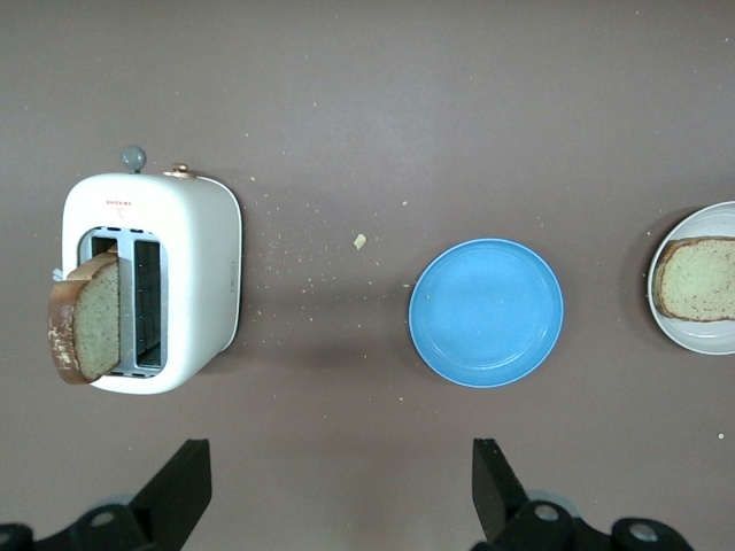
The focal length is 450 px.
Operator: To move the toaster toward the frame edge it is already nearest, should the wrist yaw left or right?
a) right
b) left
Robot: a
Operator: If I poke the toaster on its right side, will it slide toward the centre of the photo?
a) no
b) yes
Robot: a
